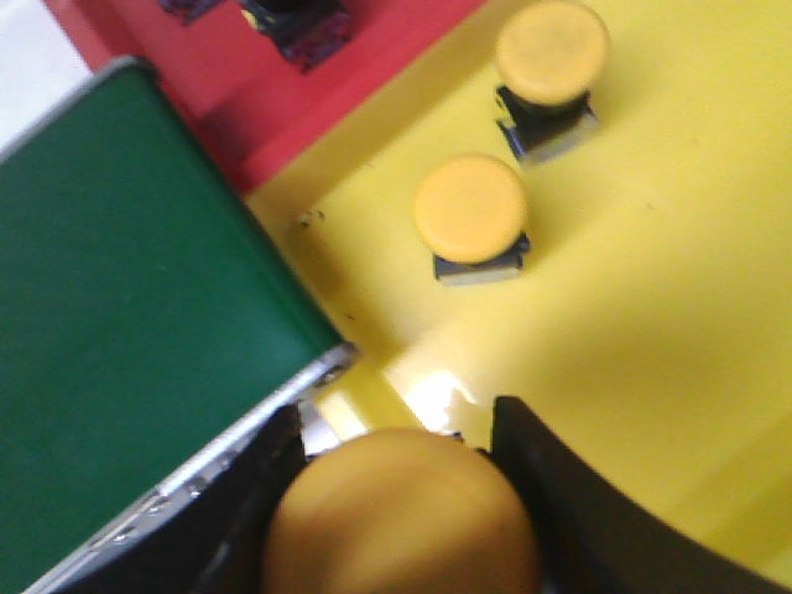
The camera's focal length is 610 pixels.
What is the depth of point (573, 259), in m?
0.266
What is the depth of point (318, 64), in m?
0.305
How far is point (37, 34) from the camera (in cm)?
35.1
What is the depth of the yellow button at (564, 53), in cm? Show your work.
Physical size ≈ 3.7 cm
Endpoints: (496, 53), (606, 53)
Size in pixels = 606 - 496 = 110 px
Depth = focal length × physical size / size in pixels = 610 × 3.7 / 110 = 20.5 cm
